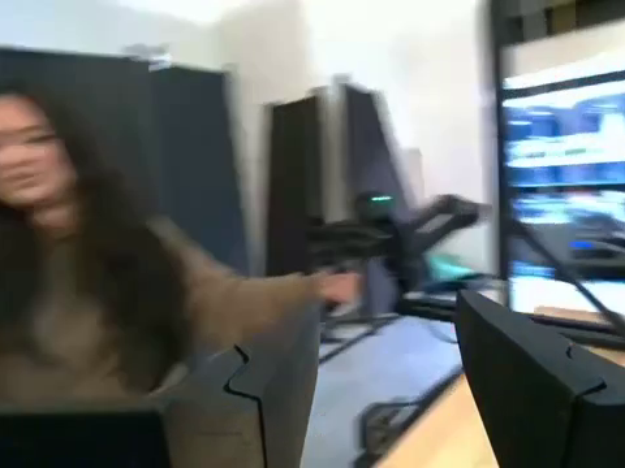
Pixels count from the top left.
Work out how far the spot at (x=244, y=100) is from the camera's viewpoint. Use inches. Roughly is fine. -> 120
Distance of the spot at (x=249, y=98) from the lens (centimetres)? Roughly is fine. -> 304
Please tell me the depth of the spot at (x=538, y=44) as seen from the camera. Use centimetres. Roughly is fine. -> 289
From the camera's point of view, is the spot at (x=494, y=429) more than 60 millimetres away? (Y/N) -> Y
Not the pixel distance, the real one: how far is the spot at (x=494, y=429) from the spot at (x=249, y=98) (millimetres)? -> 3155
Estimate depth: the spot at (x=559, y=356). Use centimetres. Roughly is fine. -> 6
